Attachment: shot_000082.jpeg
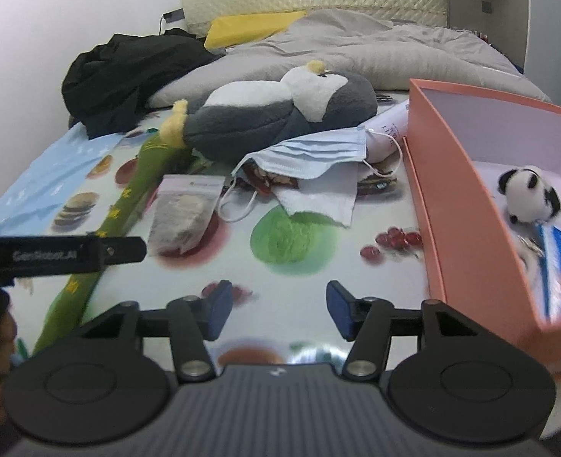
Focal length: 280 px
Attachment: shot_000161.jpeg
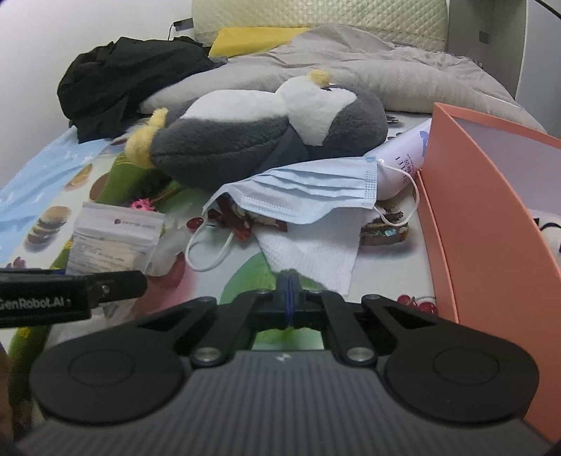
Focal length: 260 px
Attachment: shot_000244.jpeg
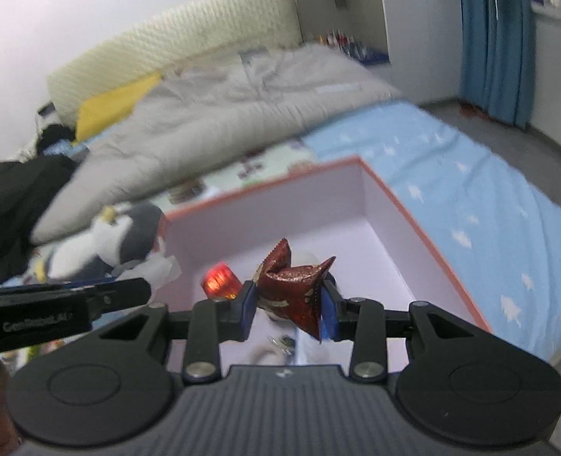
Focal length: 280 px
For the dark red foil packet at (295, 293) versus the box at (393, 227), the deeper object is the box.
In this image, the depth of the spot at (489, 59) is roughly 1344 mm.
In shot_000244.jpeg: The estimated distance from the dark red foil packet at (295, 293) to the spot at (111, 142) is 1047 mm.
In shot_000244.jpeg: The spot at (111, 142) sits 894 mm from the camera.
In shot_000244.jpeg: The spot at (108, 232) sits 431 mm from the camera.
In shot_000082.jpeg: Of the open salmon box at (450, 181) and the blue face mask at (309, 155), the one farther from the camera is the blue face mask.
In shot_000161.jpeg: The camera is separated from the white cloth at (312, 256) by 233 mm.
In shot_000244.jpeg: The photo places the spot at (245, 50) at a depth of 1612 mm.
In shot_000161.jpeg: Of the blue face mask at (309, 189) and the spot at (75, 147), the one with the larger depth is the spot at (75, 147).
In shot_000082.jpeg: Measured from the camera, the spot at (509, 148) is 311 mm away.
